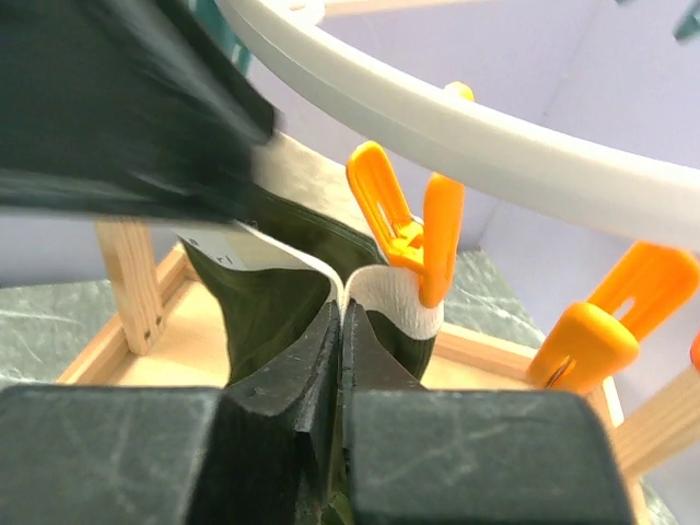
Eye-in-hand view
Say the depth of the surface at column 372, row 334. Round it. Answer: 11 centimetres
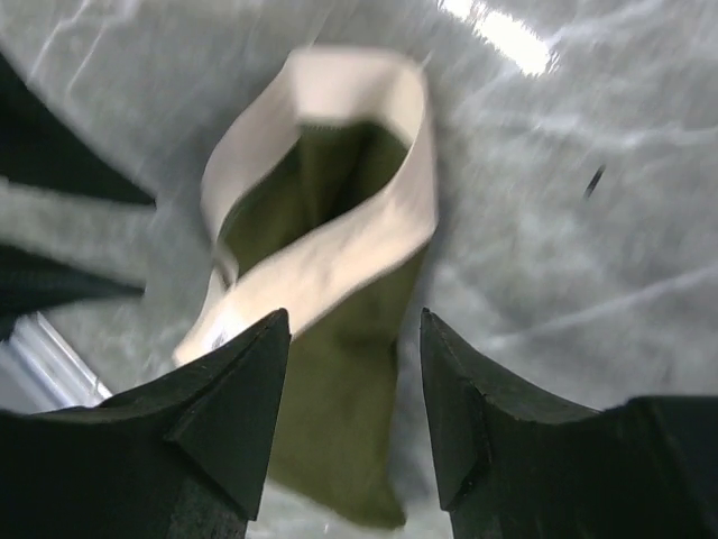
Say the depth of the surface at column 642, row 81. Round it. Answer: 16 centimetres
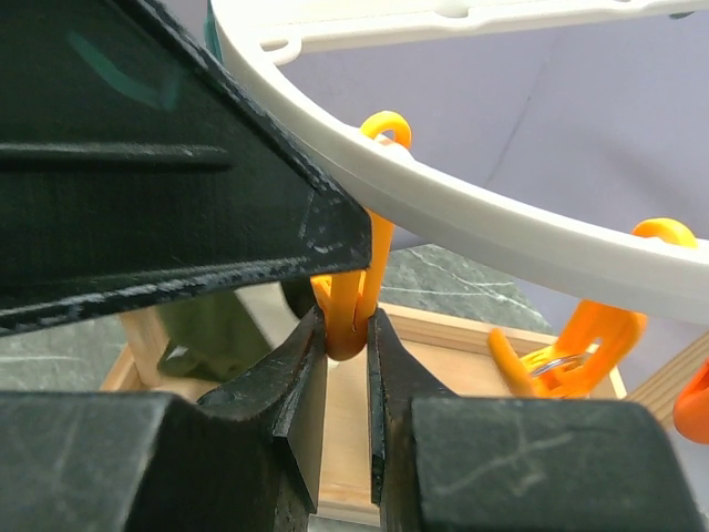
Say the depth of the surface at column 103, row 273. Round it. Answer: 7 centimetres
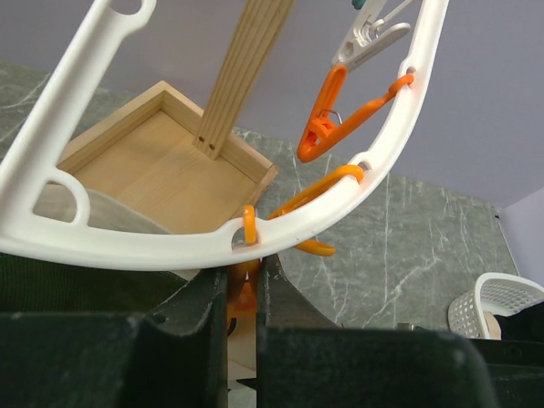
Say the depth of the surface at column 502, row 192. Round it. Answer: 87 centimetres
